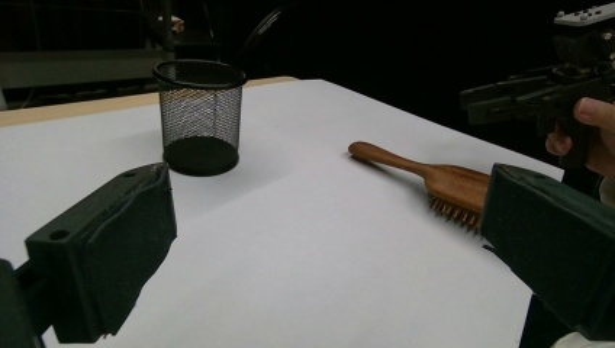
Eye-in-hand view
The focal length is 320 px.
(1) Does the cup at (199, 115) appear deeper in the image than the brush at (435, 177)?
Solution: No
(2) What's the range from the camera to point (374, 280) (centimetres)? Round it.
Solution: Around 25 cm
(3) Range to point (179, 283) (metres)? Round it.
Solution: Around 0.22 m
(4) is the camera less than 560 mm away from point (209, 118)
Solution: Yes
